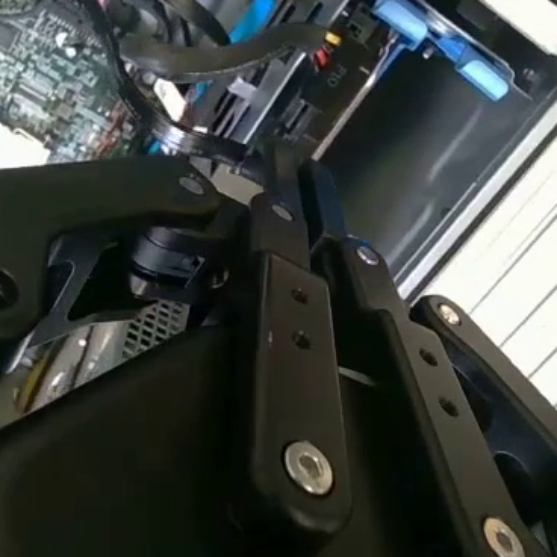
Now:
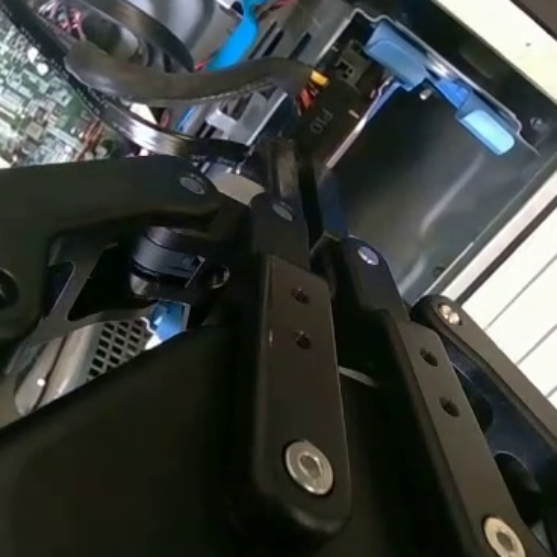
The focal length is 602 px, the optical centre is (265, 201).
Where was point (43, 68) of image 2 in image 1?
[71, 52]
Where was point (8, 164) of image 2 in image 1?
[38, 146]
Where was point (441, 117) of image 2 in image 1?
[442, 71]
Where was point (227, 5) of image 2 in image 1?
out of view
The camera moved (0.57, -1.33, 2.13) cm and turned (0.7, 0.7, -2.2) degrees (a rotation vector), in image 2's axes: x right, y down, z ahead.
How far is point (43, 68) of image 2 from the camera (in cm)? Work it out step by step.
In image 1: (71, 52)
Lens distortion: small
Corrected for the turn = (71, 52) rotated by (-0.7, -0.7, 2.2) degrees = (69, 52)
Shift in x = 69 - 43 = 26 px
Pixels from centre = 69 - 265 = -196 px
Depth = (focal length * move right - pixels from centre * move ahead) / shift = (602 * 0.57 - (-196) * 2.13) / 26 = (343.14 - (-417.48)) / 26 = 760.62 / 26 = 29.3 cm
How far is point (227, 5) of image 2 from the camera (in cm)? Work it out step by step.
In image 1: out of view, so can't triangulate
Estimated depth: about 20.3 cm
